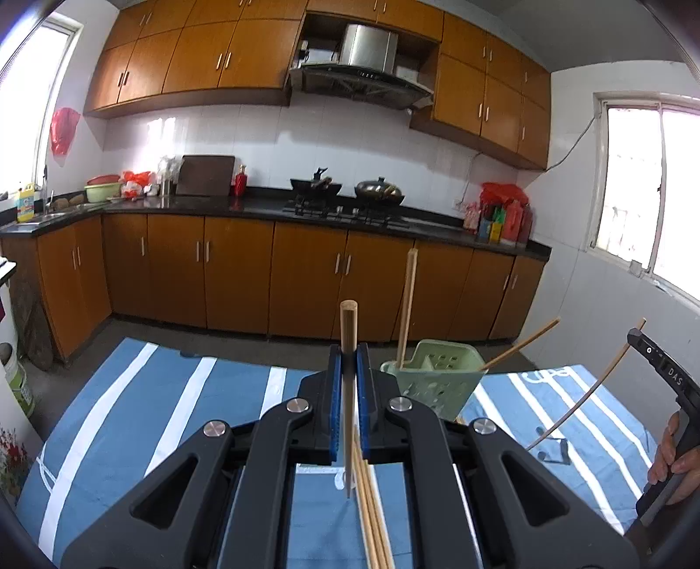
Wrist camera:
What's the range from the camera to pixel (217, 244)?
a: 2.7 meters b: 1.3 meters c: 5.5 meters
b
Tell me the distance from the viewpoint to the green holder @ (432, 377).
a: 0.3 meters b: 0.2 meters
a
What's the depth of the blue striped table @ (144, 403) in this frame? A rough figure will do.
0.3 meters
camera to pixel (195, 165) distance pls
a: 0.8 meters b: 3.1 meters c: 1.5 meters
c
